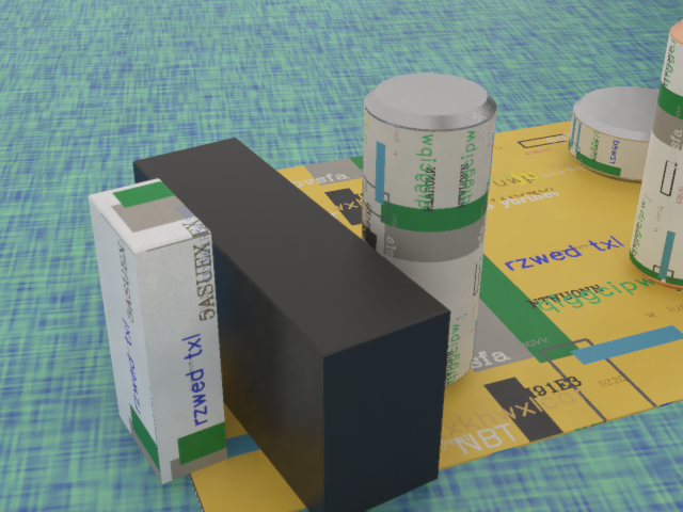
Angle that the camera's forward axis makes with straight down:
59°
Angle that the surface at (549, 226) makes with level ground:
0°
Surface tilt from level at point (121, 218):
0°
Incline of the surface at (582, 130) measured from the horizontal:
89°
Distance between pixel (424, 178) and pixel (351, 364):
3 inches
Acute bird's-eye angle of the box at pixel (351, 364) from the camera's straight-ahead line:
32°
